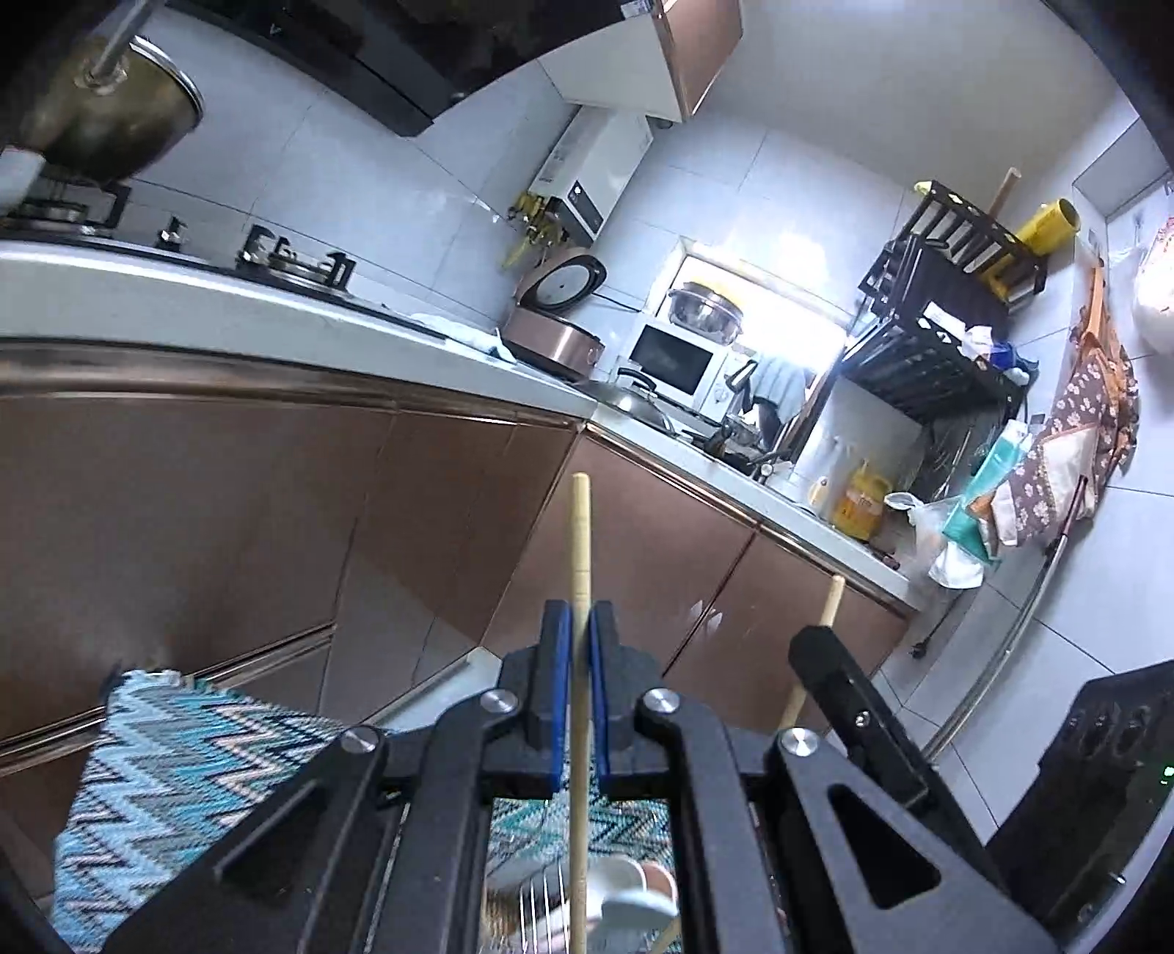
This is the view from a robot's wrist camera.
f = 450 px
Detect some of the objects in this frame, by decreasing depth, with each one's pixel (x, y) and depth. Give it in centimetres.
1. white microwave oven: [688, 370], 141.5 cm
2. rice cooker: [537, 330], 131.2 cm
3. yellow plastic bottle: [858, 513], 122.0 cm
4. white water heater: [583, 177], 113.3 cm

